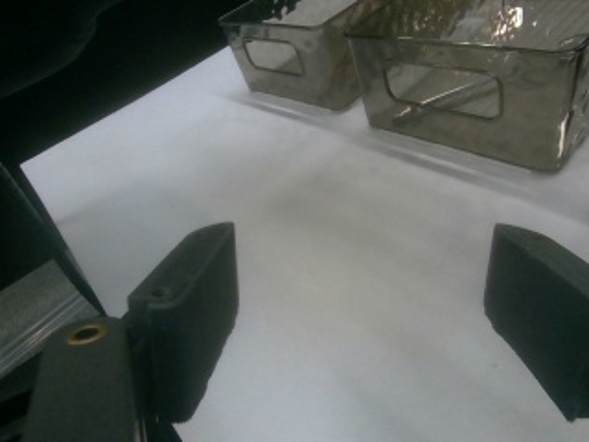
From where the camera sits, does pixel <363, 317> lie nearer than pixel <346, 258>? (yes/no)
Answer:
yes
From where the camera sits, does pixel <532, 273> lie nearer than pixel <109, 159>? (yes/no)
Answer:
yes
From where the camera sits, does pixel <236, 378> lie nearer than pixel <116, 209>? (yes/no)
Answer:
yes
Quick sanity check: pixel <356, 253> more than 0.11 m out from the camera? (yes/no)
Answer:
yes
Checking: how far is pixel <346, 258> from pixel <116, 209>?
Answer:
0.222 m
How far are pixel <236, 378> and pixel <532, 273> from each other?
Answer:
0.161 m
